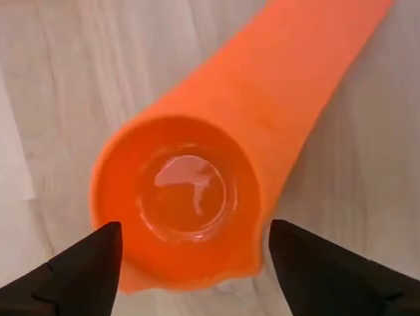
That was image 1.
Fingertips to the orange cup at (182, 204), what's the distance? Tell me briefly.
That's about 0.023 m.
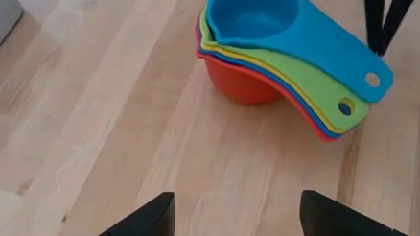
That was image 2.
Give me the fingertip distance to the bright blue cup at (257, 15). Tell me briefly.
The gap is 0.179 m.
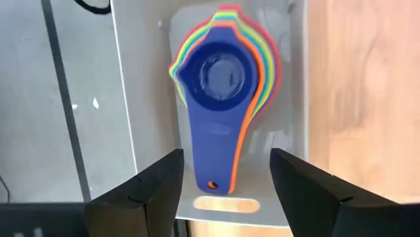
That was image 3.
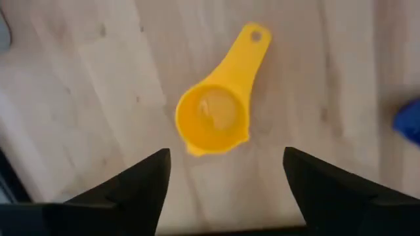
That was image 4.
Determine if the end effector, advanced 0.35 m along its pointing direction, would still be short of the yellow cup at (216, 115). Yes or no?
no
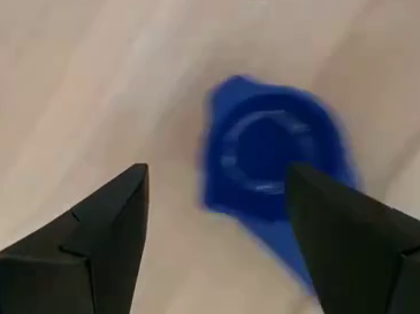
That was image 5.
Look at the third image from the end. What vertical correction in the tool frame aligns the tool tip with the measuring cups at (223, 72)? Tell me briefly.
Estimate: 0.036 m up.
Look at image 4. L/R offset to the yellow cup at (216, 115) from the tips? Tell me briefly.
0.005 m to the left, approximately.
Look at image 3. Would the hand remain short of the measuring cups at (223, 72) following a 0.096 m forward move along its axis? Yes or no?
no
